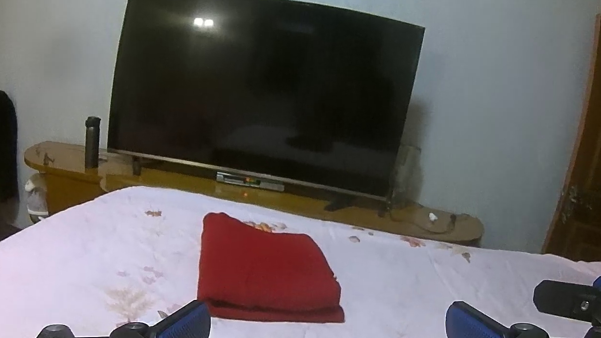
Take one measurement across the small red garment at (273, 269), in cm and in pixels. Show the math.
Actual size ~ 20.7 cm
Edges: (199, 263), (333, 274)
Size in the image = sqrt((333 - 199)**2 + (274 - 263)**2) = 134 px
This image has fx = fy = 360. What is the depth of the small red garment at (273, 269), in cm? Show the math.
Depth = focal length * actual size / size in the image = 360 * 20.7 / 134 = 55.6 cm
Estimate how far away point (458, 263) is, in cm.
85.6
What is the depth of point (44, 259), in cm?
42.2
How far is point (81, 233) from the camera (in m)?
0.536
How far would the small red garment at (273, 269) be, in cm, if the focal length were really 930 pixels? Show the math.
Depth = focal length * actual size / size in the image = 930 * 20.7 / 134 = 143.7 cm
